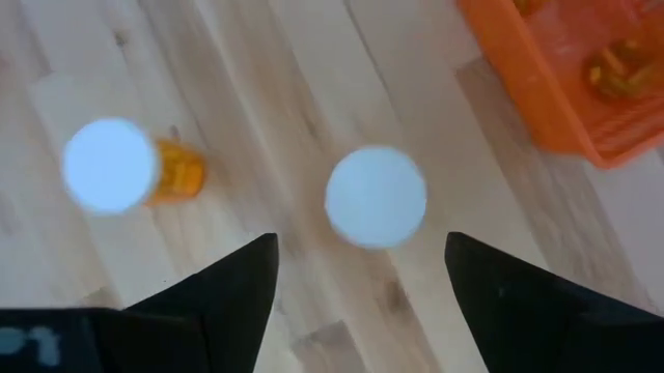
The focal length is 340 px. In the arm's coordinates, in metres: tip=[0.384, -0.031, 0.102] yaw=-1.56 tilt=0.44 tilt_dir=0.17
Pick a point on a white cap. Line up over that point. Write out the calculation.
White cap: at (111, 164)
Going straight down, the gripper lands at: (364, 240)
Error right in the image ≈ -0.119 m
Error up in the image ≈ 0.036 m
Image right, in the arm's axes = (cos(yaw), sin(yaw)) = (cos(-1.56), sin(-1.56)) = (0.011, -1.000)
Image up, in the arm's axes = (-sin(yaw), cos(yaw)) = (1.000, 0.011)
Move = error right · image right + error up · image up = -0.119 · (0.011, -1.000) + 0.036 · (1.000, 0.011) = (0.035, 0.119) m
Goal = tip + move = (0.384, -0.031) + (0.035, 0.119) = (0.419, 0.088) m
Distance to move = √(0.035² + 0.119²) = 0.124 m
Lined up before moving (within 0.02 m)? 0.124 ≥ 0.02, so no
